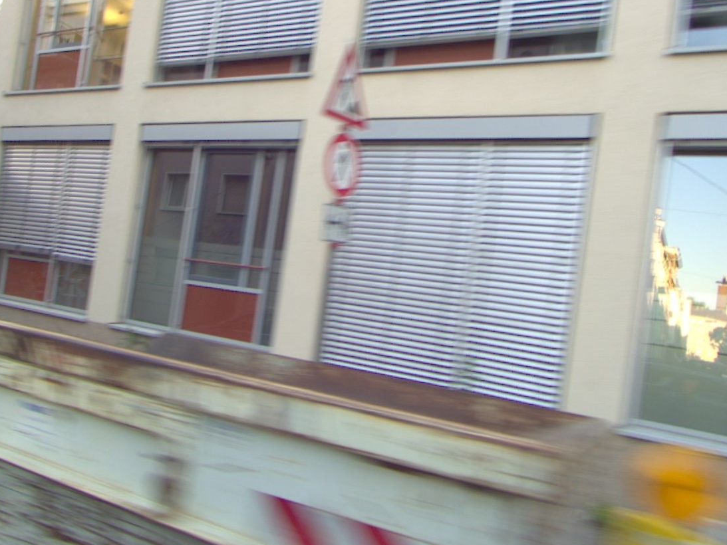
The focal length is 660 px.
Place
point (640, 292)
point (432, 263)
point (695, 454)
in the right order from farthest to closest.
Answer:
1. point (432, 263)
2. point (640, 292)
3. point (695, 454)

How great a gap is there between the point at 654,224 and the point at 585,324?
1022 millimetres

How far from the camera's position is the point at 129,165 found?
345 inches

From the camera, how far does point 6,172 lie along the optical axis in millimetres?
10008

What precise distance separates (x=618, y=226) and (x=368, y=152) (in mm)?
2637

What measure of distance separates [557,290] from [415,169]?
1.86 m

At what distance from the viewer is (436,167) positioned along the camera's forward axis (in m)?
6.91

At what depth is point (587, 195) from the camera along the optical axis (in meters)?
6.26

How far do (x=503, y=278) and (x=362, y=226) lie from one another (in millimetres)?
1578

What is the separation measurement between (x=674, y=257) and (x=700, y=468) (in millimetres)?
6364

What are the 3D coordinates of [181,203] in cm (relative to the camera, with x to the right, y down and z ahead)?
(-278, -101, 979)

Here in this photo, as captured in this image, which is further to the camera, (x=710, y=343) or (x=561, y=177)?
(x=561, y=177)

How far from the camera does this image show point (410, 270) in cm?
689

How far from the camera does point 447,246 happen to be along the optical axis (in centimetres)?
677

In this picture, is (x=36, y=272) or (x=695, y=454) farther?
(x=36, y=272)

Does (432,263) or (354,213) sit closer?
(354,213)

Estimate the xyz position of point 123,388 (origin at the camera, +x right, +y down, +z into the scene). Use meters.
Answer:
(-3.16, 1.47, 8.32)

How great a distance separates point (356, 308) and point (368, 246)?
66 cm

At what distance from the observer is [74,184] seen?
30.4 ft

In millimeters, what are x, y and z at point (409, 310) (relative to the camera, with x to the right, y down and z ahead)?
(459, 380, 6824)

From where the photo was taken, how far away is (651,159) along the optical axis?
5.99 m

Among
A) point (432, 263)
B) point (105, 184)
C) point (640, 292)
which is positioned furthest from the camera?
point (105, 184)

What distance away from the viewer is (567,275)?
624 centimetres
